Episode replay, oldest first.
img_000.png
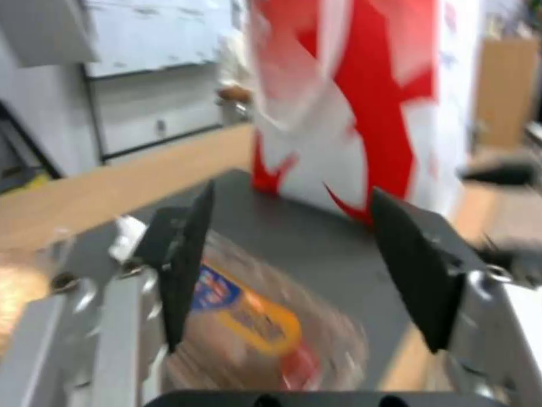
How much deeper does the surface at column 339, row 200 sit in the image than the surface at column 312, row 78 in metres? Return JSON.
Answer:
{"answer_m": 0.062}
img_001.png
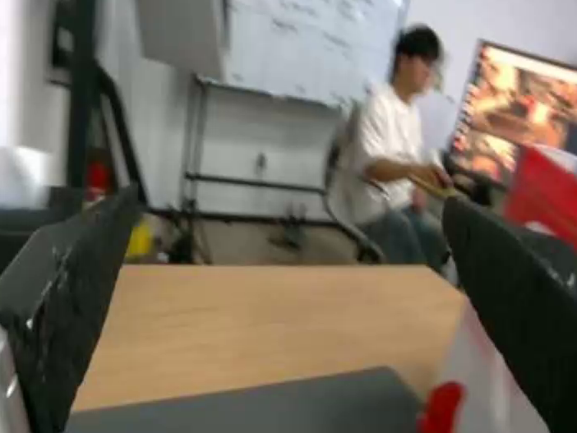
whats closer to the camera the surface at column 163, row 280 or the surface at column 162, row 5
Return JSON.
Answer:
{"answer": "surface at column 163, row 280"}
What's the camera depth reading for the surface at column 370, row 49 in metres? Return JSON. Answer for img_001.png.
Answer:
{"answer_m": 3.240}
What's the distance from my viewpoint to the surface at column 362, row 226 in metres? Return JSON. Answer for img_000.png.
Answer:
{"answer_m": 0.384}
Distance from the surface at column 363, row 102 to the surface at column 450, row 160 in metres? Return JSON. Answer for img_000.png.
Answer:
{"answer_m": 0.140}
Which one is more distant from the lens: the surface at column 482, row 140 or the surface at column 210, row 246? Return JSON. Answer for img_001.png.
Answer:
{"answer": "surface at column 210, row 246"}
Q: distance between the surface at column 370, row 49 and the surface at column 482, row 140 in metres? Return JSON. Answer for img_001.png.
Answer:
{"answer_m": 1.918}
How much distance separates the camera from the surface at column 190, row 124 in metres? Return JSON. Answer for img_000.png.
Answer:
{"answer_m": 3.224}
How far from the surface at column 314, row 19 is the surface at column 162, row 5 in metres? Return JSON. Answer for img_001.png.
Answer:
{"answer_m": 1.550}
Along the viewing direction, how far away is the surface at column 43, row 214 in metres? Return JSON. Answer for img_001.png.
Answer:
{"answer_m": 0.487}
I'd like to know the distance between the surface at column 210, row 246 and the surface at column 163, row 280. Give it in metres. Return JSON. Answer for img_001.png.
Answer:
{"answer_m": 2.243}
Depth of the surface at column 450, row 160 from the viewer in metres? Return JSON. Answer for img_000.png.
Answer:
{"answer_m": 0.349}
